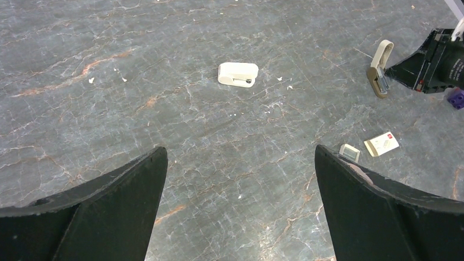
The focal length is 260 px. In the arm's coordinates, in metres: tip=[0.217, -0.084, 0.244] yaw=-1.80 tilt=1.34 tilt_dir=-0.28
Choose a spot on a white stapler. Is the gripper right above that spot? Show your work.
White stapler: at (238, 73)
Where the gripper would land: (205, 204)
Error right in the picture: about 0.040 m
Error up in the picture: about 0.204 m
Picture right, in the arm's axes = (cos(yaw), sin(yaw)) = (cos(-1.80), sin(-1.80)) = (-0.227, -0.974)
Picture up, in the arm's axes = (-sin(yaw), cos(yaw)) = (0.974, -0.227)
Move = error right * picture right + error up * picture up = 0.040 * (-0.227, -0.974) + 0.204 * (0.974, -0.227) = (0.190, -0.085) m
New position = tip + move = (0.217, -0.084) + (0.190, -0.085) = (0.407, -0.169) m
Distance to move = sqrt(0.190^2 + (-0.085)^2) = 0.208 m
Lined up (within 0.02 m)? 0.208 >= 0.02, so no
